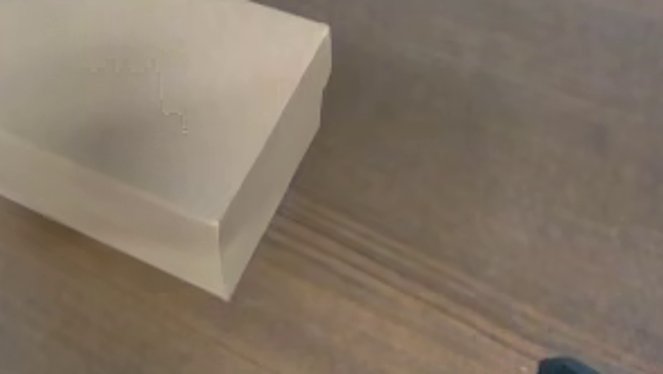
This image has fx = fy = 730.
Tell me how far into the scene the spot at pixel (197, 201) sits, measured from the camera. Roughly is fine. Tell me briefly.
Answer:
About 34 cm.
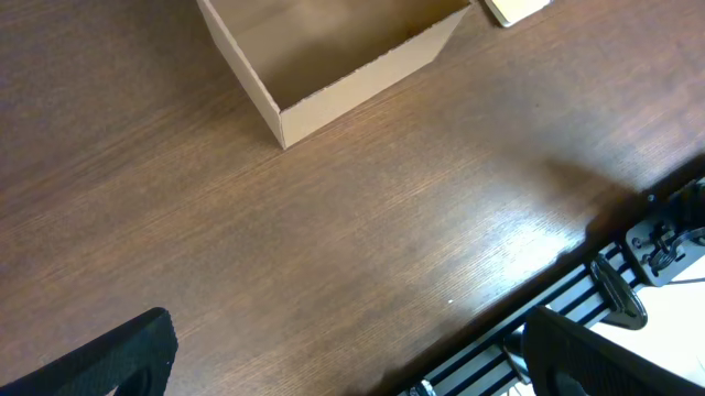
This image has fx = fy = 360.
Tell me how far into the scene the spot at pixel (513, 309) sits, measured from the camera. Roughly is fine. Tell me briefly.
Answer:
About 38 cm.
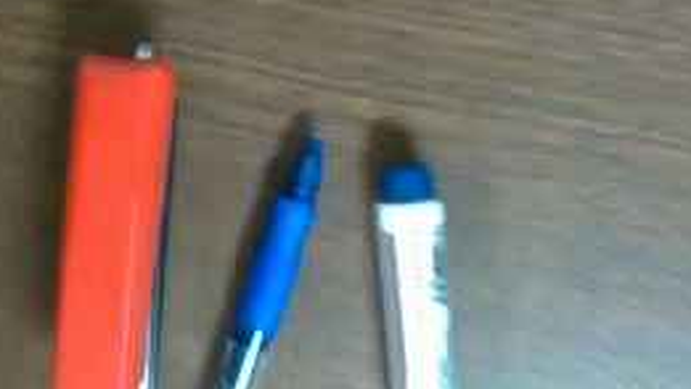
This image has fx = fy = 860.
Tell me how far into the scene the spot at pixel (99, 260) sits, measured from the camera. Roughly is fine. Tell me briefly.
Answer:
About 20 cm.
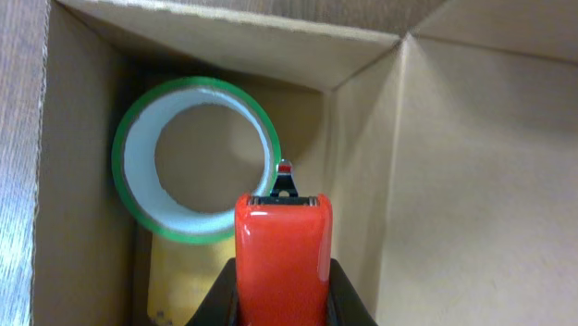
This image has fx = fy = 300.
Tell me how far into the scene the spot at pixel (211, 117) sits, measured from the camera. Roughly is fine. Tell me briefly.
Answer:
About 21 cm.
